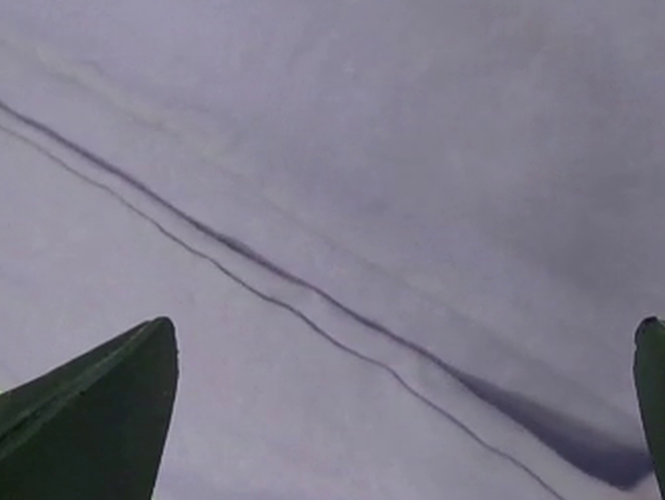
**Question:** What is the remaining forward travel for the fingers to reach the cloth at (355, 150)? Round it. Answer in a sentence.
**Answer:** To be level with the cloth at (355, 150), the gripper must still advance 9 centimeters.

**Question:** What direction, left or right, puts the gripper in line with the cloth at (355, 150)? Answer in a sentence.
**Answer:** The cloth at (355, 150) lies to the gripper's left.

